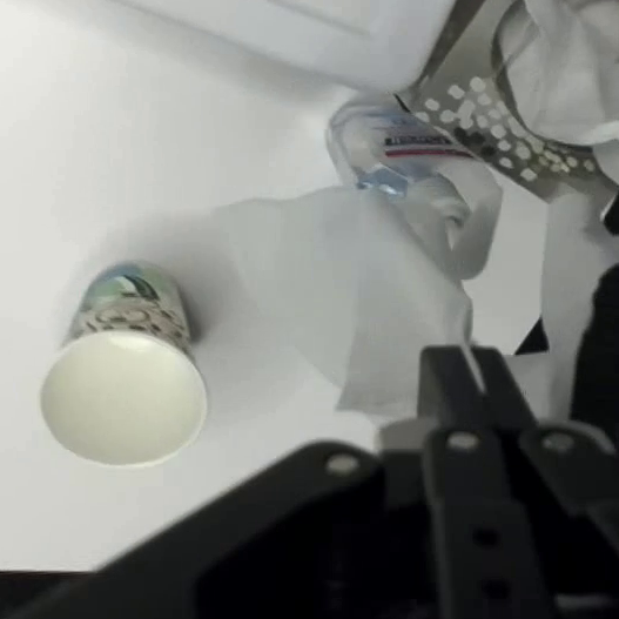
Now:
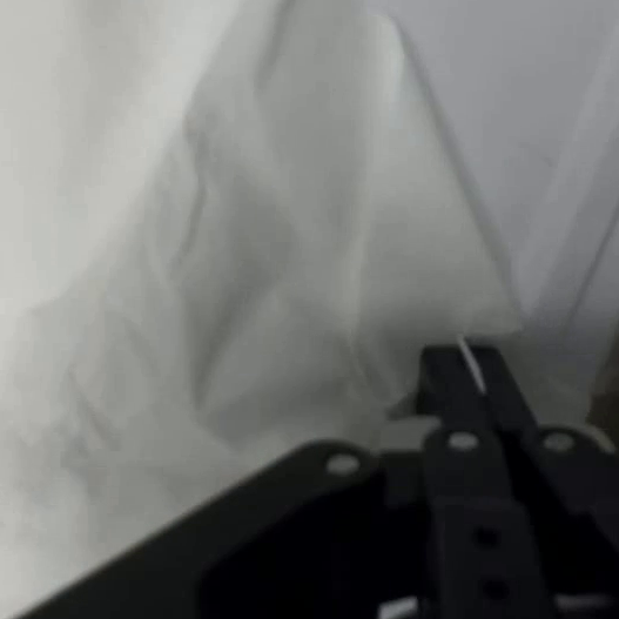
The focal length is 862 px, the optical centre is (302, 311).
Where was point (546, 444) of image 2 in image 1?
on the gripper
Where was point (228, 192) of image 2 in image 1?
out of view
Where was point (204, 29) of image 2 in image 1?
out of view
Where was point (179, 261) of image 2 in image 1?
out of view
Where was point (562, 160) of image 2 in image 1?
out of view
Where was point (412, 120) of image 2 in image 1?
out of view
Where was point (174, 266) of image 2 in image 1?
out of view
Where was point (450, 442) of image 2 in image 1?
on the gripper
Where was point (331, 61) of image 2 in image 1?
out of view
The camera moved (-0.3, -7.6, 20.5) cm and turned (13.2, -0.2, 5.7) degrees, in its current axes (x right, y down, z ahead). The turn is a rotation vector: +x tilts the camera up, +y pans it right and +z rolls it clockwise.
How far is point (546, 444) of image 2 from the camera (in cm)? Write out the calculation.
Match in image 1: it moves with the camera, so can't triangulate
Estimated depth ≈ 12.7 cm
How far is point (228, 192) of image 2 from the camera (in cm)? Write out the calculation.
Match in image 1: out of view, so can't triangulate
Estimated depth ≈ 16.5 cm
